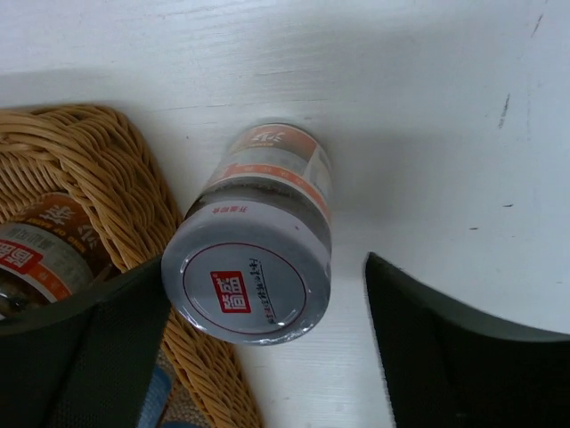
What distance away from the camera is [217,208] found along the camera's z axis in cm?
11.6

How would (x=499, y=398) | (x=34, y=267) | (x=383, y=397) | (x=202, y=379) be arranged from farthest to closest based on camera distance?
(x=383, y=397)
(x=202, y=379)
(x=34, y=267)
(x=499, y=398)

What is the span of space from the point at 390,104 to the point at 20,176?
0.723 feet

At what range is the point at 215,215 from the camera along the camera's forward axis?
0.11 metres

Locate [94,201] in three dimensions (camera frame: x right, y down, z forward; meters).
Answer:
(-0.082, -0.008, 0.149)

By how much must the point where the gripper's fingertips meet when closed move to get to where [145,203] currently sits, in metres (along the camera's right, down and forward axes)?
(-0.068, -0.025, 0.035)

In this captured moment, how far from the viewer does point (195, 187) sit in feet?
0.69

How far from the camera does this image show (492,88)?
163 millimetres

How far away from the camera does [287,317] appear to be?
128 mm

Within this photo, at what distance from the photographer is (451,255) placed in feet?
0.72

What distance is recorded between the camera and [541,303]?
231mm

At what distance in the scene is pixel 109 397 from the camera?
0.302 feet

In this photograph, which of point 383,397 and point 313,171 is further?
point 383,397

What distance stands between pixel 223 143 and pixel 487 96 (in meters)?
0.14

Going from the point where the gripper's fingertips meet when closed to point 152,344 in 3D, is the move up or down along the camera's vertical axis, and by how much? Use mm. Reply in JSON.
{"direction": "down", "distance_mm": 27}

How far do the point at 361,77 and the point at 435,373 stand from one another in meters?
0.14

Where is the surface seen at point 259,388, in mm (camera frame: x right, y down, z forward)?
(-24, 159, 326)

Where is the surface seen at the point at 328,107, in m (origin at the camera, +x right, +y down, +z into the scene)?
(0.022, -0.057, 0.177)

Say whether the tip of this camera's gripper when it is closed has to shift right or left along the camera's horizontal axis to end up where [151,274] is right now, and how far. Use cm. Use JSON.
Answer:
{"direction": "left", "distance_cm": 4.0}

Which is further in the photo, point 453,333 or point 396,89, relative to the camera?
point 396,89

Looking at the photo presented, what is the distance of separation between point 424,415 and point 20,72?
23.8 centimetres

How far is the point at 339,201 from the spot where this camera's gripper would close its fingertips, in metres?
0.07

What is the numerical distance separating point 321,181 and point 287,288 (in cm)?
5.6

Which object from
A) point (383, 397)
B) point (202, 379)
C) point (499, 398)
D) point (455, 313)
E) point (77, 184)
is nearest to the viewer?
point (499, 398)

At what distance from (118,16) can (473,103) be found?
0.574ft

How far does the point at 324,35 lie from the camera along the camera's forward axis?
0.521ft

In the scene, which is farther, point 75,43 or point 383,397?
point 383,397
